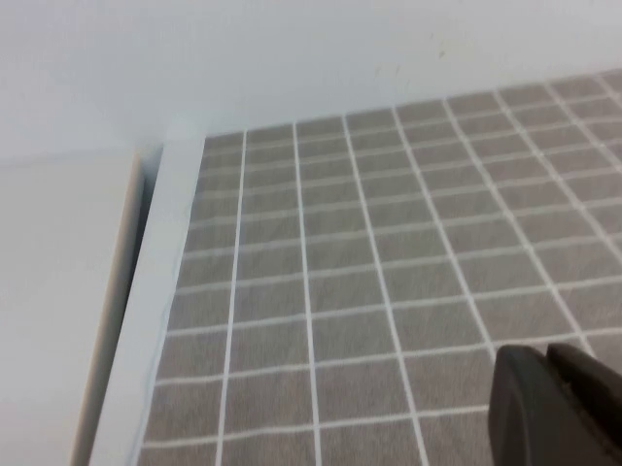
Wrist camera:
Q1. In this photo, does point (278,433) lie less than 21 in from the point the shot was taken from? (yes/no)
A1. yes

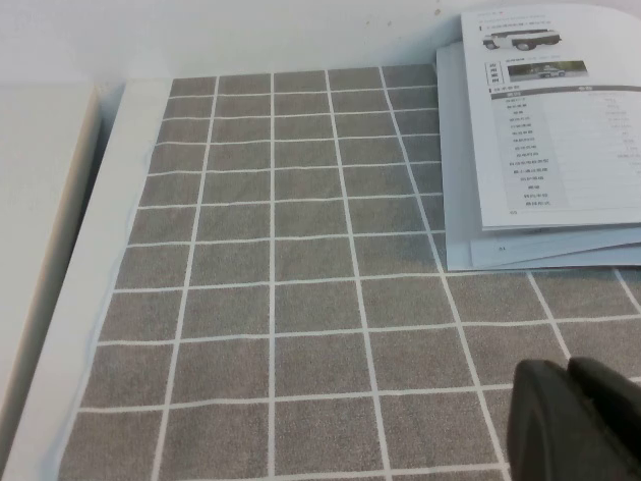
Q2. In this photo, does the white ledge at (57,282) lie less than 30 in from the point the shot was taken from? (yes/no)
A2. yes

